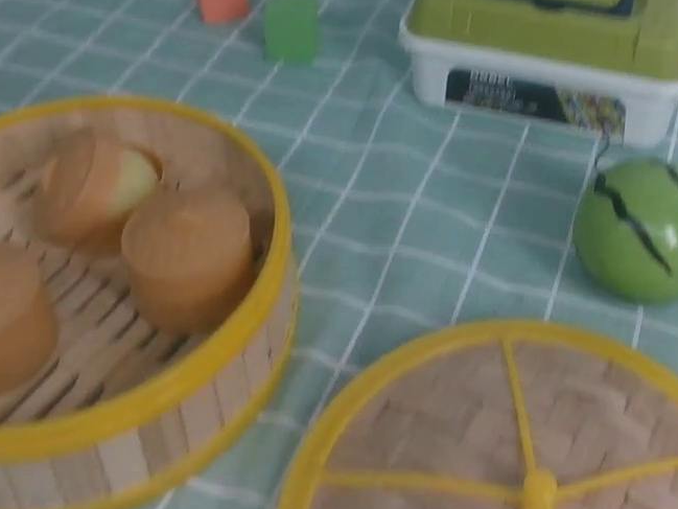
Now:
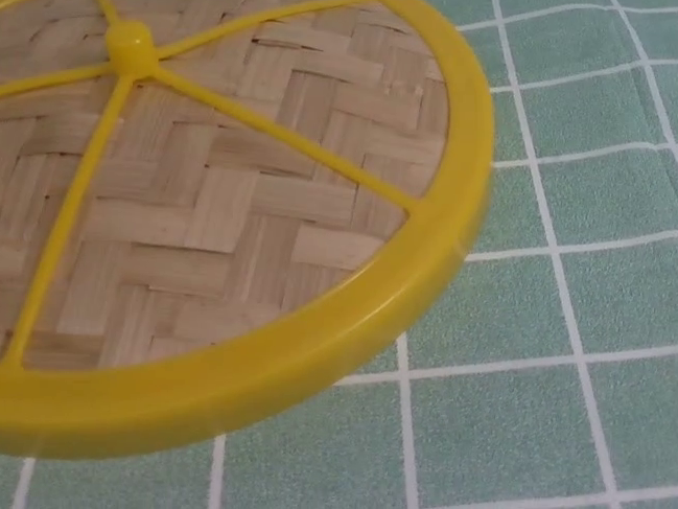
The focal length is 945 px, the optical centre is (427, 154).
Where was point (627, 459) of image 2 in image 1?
out of view
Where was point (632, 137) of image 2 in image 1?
out of view
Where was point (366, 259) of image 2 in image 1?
out of view
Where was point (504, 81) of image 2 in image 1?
out of view
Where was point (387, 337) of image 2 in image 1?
out of view
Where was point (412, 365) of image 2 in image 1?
out of view
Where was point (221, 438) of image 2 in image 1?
out of view
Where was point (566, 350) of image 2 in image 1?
out of view
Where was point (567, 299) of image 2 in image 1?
out of view
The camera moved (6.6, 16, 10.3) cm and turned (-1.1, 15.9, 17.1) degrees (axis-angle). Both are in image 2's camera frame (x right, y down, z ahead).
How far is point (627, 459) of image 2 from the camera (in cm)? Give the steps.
In image 1: out of view, so can't triangulate
Depth by eye ~ 23.6 cm
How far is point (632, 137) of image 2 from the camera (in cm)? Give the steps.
In image 1: out of view, so can't triangulate
Depth by eye ~ 31.9 cm
